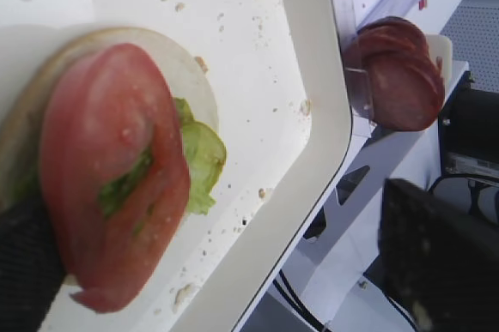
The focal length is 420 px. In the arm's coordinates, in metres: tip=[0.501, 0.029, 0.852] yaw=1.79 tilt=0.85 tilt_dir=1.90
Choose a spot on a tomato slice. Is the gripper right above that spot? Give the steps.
Tomato slice: at (113, 184)
Going straight down, the gripper lands at: (173, 185)
Error right in the image ~ -0.023 m
Error up in the image ~ 0.009 m
Image right, in the arm's axes = (cos(yaw), sin(yaw)) = (cos(1.79), sin(1.79)) = (-0.217, 0.976)
Image up, in the arm's axes = (-sin(yaw), cos(yaw)) = (-0.976, -0.217)
Move = error right * image right + error up * image up = -0.023 * (-0.217, 0.976) + 0.009 * (-0.976, -0.217) = (-0.004, -0.024) m
Goal = tip + move = (0.501, 0.029) + (-0.004, -0.024) = (0.497, 0.005) m
Length of the move = sqrt((-0.004)**2 + (-0.024)**2) = 0.024 m
Lined up (within 0.02 m)? 0.024 >= 0.02, so no
